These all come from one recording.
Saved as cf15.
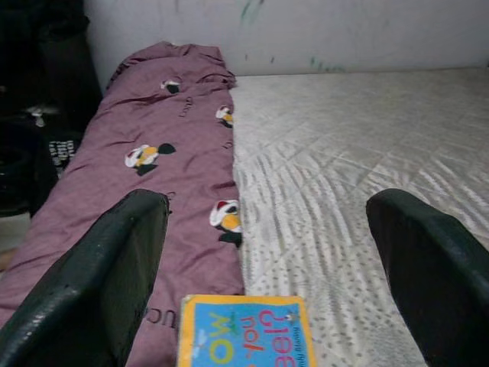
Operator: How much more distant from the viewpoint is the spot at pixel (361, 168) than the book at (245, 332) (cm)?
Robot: 36.9 cm
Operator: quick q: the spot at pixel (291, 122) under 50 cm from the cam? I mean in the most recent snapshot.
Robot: No
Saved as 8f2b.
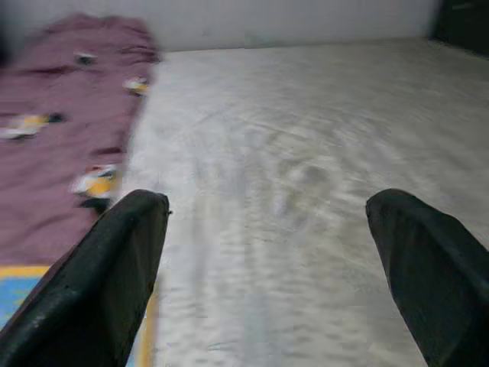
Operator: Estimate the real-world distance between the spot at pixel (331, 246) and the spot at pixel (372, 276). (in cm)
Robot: 6.4 cm
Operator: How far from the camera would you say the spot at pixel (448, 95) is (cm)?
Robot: 89.8 cm
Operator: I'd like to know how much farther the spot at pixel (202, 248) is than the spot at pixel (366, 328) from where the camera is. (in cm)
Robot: 9.4 cm
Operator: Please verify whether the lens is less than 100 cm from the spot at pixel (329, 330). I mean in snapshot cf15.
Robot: Yes
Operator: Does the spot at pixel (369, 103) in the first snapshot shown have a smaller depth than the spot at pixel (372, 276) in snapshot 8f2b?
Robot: No
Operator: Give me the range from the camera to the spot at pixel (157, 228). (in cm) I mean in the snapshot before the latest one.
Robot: 9.1 cm
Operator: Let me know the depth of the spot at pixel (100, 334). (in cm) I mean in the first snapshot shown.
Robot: 6.1 cm
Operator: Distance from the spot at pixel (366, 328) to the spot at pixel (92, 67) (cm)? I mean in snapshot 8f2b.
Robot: 102.5 cm
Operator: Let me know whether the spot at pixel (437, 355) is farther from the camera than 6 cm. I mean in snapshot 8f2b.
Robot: Yes
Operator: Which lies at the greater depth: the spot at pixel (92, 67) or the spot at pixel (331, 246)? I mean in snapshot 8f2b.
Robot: The spot at pixel (92, 67)
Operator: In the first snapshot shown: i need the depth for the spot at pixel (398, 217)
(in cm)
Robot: 8.5 cm
